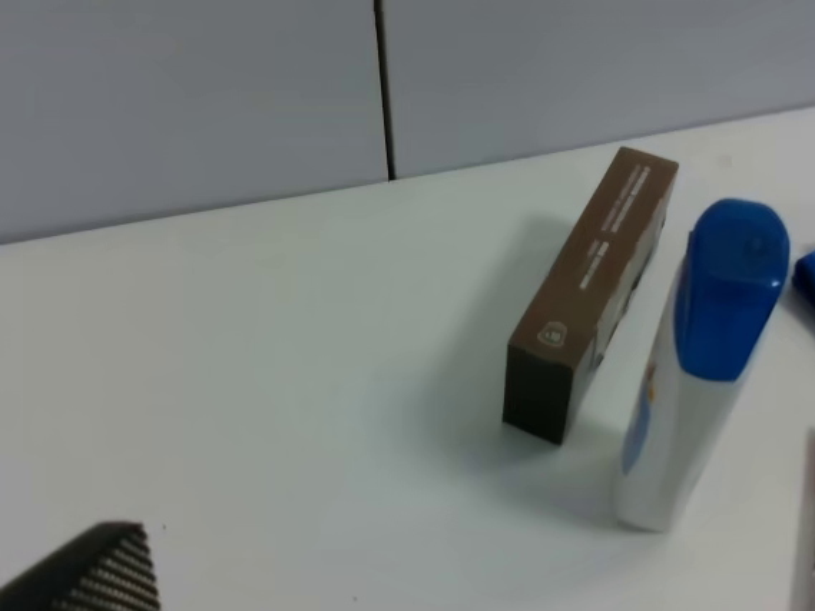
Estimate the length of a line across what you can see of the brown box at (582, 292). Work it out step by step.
True size ~ 16.0 cm
Endpoints: (518, 426), (649, 155)
Apparent size = sqrt((649 - 518)**2 + (426 - 155)**2) = 301 px
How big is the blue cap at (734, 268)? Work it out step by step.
True size ~ 6.3 cm
Endpoints: (707, 378), (751, 202)
Apparent size = sqrt((751 - 707)**2 + (378 - 202)**2) = 181 px
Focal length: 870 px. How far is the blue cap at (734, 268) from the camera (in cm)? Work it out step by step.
Distance from the camera = focal length * true size / apparent size = 870 * 6.3 / 181 = 30.3 cm
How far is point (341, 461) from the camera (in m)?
0.424
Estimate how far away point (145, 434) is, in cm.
42.8
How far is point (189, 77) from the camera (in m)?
0.456
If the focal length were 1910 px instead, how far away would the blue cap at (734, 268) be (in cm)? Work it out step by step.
Distance from the camera = focal length * true size / apparent size = 1910 * 6.3 / 181 = 66.5 cm
